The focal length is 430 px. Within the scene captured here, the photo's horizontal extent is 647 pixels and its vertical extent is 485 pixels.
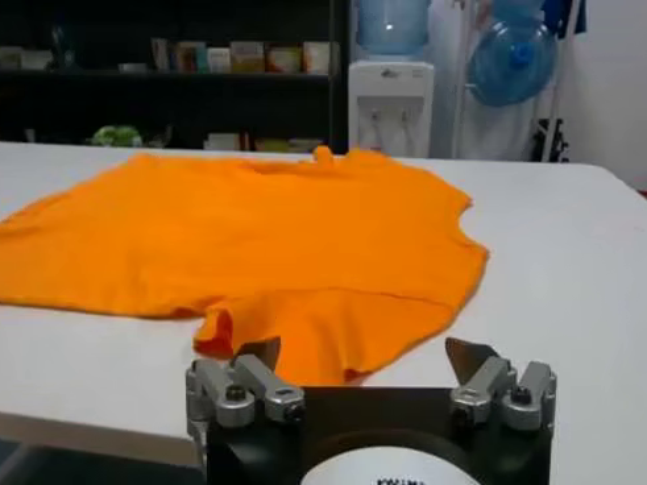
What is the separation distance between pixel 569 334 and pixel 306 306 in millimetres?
198

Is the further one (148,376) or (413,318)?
(413,318)

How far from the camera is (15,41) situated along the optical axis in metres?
2.091

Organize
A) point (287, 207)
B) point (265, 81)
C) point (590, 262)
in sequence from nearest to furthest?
point (590, 262) < point (287, 207) < point (265, 81)

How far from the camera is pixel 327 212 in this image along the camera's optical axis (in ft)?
1.726

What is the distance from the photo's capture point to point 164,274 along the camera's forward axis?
39.8 cm

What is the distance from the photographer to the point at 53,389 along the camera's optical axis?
0.281 meters

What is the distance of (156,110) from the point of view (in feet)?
6.838

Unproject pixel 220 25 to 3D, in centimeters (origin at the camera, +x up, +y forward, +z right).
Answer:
(94.5, 189.8, -44.7)

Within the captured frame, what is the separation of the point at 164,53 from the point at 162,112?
27.3cm

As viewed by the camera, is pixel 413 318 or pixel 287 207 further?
pixel 287 207

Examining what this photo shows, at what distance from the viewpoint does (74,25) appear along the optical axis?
2.013m

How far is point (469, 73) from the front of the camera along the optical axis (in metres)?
1.522

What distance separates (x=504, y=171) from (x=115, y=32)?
199.5 cm

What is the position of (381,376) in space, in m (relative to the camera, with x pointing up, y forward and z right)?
(-0.088, 0.282, 0.038)

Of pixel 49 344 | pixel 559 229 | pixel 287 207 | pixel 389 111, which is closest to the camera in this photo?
pixel 49 344

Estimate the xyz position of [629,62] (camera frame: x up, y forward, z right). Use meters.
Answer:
(0.721, 1.658, 1.225)

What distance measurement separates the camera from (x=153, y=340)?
320 millimetres

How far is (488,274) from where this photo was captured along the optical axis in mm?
390

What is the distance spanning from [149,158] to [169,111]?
1.499 metres

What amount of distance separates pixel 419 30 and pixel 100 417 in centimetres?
158.4

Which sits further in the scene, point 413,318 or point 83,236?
point 83,236

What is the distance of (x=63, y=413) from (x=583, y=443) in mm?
299
